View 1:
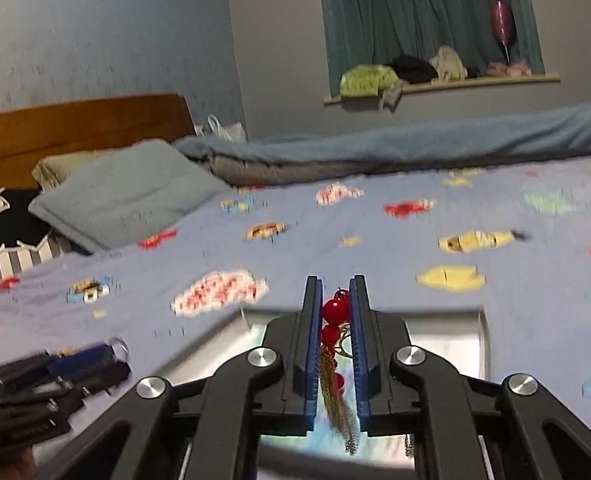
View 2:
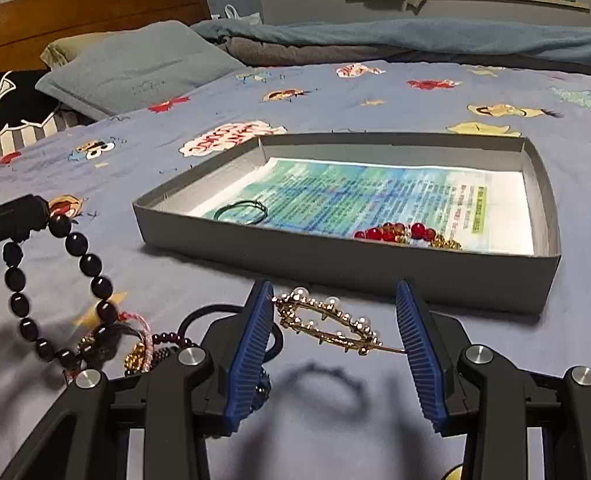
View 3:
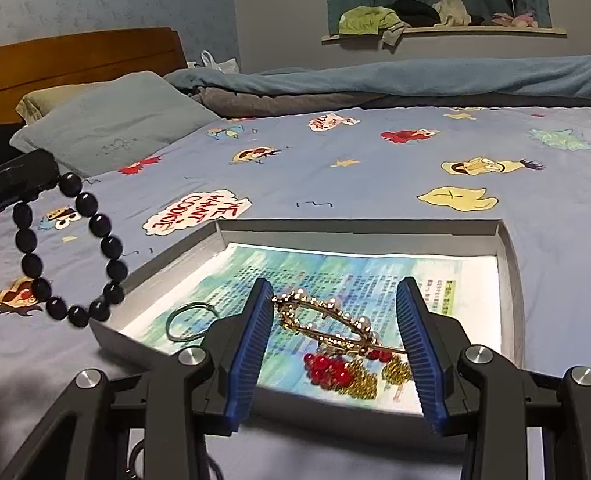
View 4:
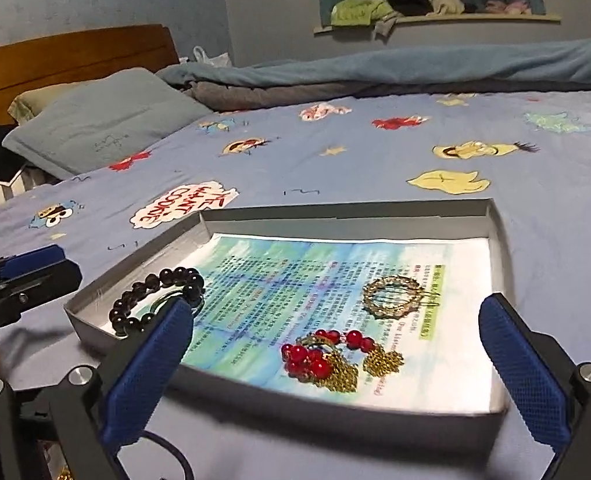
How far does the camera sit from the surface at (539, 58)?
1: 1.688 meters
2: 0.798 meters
2: 0.798 meters
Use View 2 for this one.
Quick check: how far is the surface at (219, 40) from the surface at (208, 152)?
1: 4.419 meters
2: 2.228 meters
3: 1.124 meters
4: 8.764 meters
3: 1.124 meters
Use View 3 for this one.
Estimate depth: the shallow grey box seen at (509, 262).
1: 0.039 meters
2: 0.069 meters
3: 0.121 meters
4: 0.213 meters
4: 0.213 meters
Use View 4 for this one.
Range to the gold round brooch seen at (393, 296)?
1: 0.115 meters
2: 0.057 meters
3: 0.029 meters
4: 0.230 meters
4: 0.230 meters
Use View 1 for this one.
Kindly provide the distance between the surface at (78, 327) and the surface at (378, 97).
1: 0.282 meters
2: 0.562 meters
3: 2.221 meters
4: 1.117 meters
3: 2.221 meters
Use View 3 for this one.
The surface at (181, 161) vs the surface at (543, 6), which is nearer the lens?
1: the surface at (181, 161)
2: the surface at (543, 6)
1: the surface at (181, 161)
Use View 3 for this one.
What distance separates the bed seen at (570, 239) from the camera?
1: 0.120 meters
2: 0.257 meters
2: 0.257 meters
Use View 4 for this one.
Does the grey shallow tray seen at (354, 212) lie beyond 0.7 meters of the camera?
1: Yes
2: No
2: No
